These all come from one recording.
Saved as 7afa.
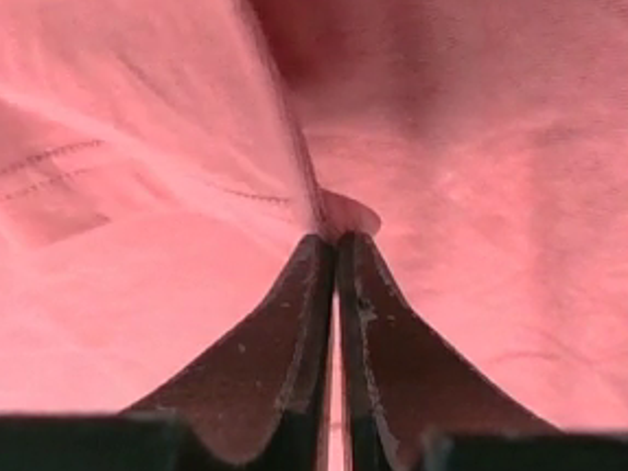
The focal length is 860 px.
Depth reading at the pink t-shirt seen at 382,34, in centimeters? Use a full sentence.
The distance between the lens and the pink t-shirt seen at 382,34 is 15 centimeters.

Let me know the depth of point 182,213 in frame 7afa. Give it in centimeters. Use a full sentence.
Seen from the camera, point 182,213 in frame 7afa lies at a depth of 23 centimeters.

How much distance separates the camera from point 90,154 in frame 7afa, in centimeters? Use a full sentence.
From the lens, point 90,154 in frame 7afa is about 22 centimeters away.

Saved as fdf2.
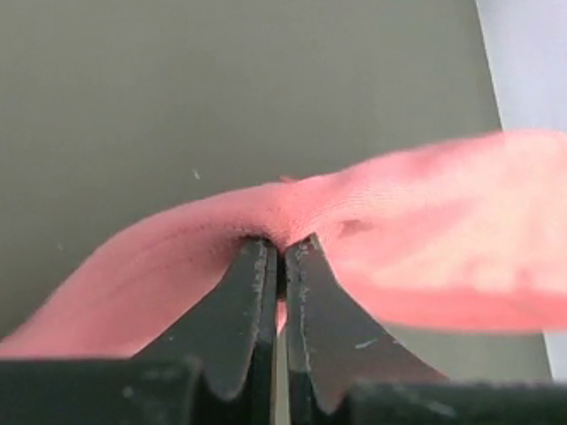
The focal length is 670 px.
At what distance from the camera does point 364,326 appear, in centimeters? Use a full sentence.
Relative to the camera, point 364,326 sits at a depth of 9 centimeters.

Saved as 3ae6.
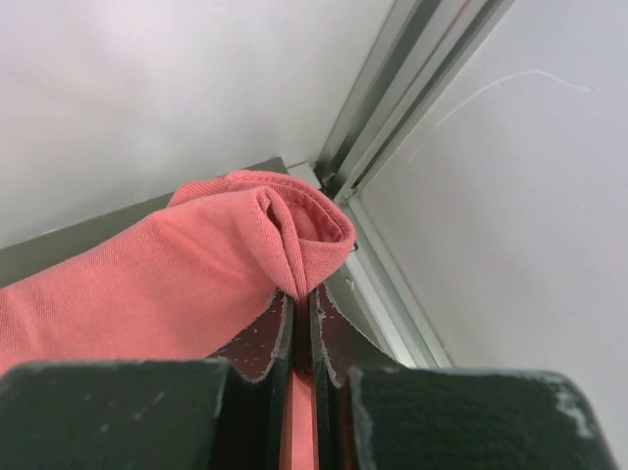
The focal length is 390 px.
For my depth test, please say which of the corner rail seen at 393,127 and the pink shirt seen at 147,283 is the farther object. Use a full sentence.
Measured from the camera, the farther of the corner rail seen at 393,127 and the pink shirt seen at 147,283 is the corner rail.

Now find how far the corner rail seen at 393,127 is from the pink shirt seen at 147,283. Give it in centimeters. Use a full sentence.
The straight-line distance between the pink shirt seen at 147,283 and the corner rail seen at 393,127 is 15 centimeters.

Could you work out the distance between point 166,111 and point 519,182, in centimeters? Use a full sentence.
The distance from point 166,111 to point 519,182 is 15 centimeters.

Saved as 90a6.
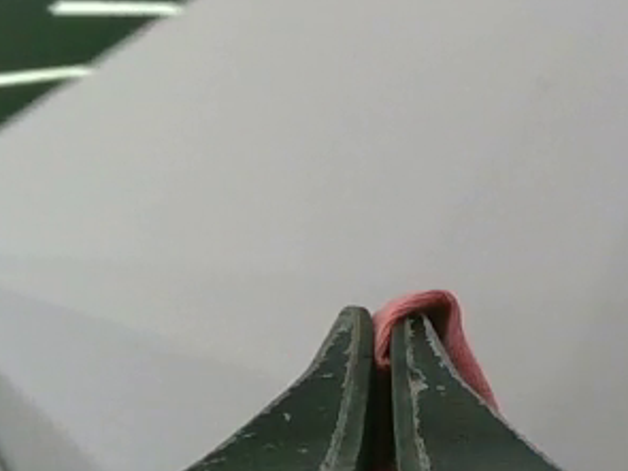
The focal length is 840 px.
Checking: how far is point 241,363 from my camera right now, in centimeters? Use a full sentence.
The camera depth at point 241,363 is 92 centimeters.

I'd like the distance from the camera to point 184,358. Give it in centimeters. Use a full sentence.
The estimated depth of point 184,358 from the camera is 95 centimeters.

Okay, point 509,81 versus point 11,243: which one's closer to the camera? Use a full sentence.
Of point 509,81 and point 11,243, the shallower in depth is point 509,81.

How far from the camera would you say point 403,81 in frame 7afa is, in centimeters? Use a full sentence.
The camera depth at point 403,81 in frame 7afa is 16 centimeters.

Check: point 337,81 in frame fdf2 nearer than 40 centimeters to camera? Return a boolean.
false

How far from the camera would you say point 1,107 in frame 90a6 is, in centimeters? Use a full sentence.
Point 1,107 in frame 90a6 lies at roughly 357 centimeters from the camera.

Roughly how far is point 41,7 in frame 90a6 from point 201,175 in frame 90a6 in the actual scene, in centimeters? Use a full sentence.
Point 201,175 in frame 90a6 lies at a distance from point 41,7 in frame 90a6 of about 263 centimeters.

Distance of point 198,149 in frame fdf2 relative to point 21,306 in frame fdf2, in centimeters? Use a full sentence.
Taking depth into account, point 21,306 in frame fdf2 and point 198,149 in frame fdf2 are 23 centimeters apart.

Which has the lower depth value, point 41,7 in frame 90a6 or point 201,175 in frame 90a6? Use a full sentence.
Looking at point 41,7 in frame 90a6 and point 201,175 in frame 90a6, what sits nearer the lens is point 201,175 in frame 90a6.

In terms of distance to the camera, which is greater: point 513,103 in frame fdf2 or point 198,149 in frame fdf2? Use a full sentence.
Between point 198,149 in frame fdf2 and point 513,103 in frame fdf2, the one that lies farther from the camera is point 513,103 in frame fdf2.

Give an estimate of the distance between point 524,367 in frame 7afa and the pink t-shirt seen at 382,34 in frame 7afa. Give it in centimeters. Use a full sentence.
The direct distance between point 524,367 in frame 7afa and the pink t-shirt seen at 382,34 in frame 7afa works out to 10 centimeters.

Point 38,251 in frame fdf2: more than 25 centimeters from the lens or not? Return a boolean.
true

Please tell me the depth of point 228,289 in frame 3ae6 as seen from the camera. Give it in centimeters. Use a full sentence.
Point 228,289 in frame 3ae6 appears at a camera distance of 16 centimeters.

